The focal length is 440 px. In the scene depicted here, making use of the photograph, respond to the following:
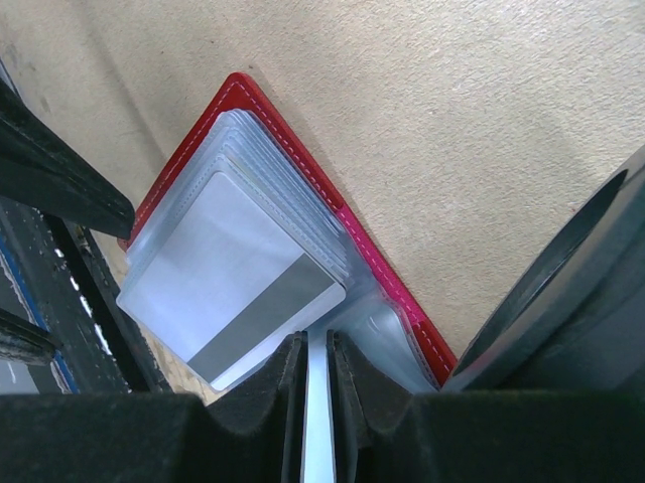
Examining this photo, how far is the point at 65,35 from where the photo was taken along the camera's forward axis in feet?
0.67

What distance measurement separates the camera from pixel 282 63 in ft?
0.47

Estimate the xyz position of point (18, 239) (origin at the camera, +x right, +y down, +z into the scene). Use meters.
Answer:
(-0.194, -0.001, 0.277)

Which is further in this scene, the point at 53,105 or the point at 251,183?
the point at 53,105

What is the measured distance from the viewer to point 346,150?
0.14m

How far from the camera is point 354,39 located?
127 mm

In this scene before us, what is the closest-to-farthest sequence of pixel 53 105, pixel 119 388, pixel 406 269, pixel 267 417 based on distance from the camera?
pixel 267 417 < pixel 406 269 < pixel 53 105 < pixel 119 388

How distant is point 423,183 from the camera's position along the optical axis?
126 millimetres

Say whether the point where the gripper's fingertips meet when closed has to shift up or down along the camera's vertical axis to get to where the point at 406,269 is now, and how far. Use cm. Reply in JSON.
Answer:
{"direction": "up", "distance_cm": 2.9}

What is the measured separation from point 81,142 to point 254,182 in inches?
5.47

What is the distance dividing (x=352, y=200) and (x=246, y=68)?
0.06 metres

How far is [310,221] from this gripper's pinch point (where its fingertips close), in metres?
0.04

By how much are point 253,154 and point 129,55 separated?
0.09 meters

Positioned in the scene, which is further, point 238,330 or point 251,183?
point 238,330

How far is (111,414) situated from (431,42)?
4.51 inches

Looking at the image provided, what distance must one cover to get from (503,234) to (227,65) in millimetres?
109

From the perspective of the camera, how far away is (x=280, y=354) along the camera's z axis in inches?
4.63

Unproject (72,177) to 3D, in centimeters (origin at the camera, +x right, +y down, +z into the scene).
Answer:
(-7.4, -1.9, 12.9)

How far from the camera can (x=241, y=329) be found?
15.6cm

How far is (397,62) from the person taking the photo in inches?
4.80

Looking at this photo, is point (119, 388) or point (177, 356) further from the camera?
point (119, 388)

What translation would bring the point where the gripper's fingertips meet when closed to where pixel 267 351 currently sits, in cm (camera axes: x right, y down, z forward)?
(-1.8, 0.2, 1.1)

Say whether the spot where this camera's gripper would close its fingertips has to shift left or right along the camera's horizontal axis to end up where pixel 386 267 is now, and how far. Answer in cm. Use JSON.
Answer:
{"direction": "right", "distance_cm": 2.2}

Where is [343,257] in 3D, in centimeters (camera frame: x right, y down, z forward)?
(0.6, 0.5, 13.6)

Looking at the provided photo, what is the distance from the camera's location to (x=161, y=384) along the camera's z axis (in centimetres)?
23.8

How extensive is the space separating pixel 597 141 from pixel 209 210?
0.10 meters

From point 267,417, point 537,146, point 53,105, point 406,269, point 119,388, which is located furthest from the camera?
point 119,388
